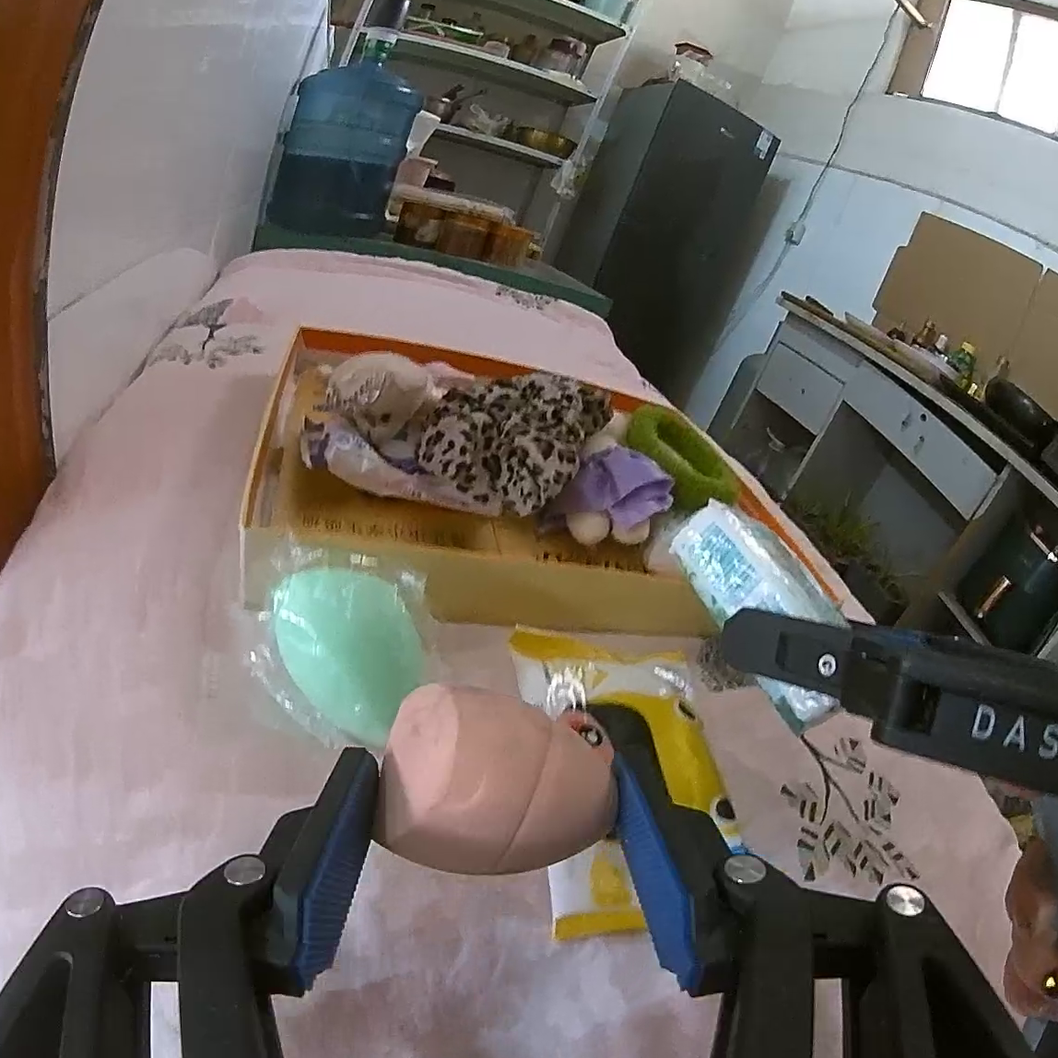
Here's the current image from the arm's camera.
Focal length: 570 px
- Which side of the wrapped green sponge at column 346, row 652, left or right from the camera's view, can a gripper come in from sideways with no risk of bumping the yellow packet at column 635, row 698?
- Left.
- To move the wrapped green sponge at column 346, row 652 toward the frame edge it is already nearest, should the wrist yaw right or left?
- Right.
